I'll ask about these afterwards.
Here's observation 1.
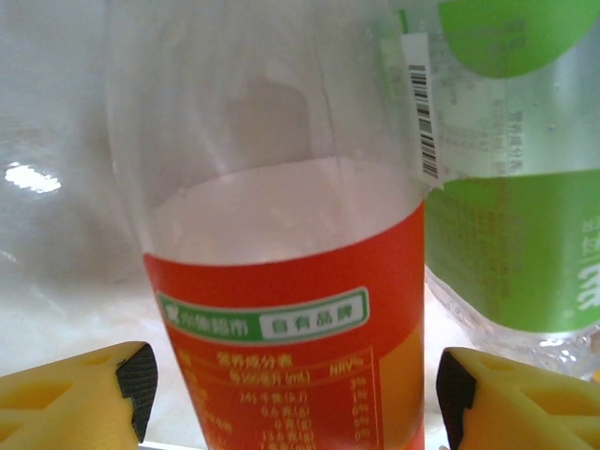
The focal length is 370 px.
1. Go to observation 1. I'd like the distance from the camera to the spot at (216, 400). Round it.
7 cm
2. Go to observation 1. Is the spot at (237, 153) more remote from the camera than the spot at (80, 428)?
yes
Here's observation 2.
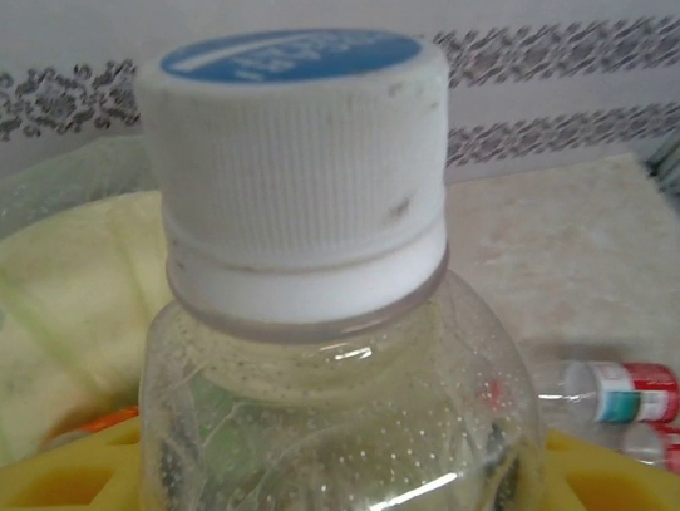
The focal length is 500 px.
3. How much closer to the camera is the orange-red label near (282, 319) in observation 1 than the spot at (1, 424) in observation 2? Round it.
23 cm
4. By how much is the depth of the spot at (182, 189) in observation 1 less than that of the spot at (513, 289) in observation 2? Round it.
51 cm
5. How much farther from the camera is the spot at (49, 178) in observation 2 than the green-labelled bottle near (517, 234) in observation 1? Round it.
17 cm
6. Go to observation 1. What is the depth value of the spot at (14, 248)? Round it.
10 cm
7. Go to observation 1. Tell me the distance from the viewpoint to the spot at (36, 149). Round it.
9 cm
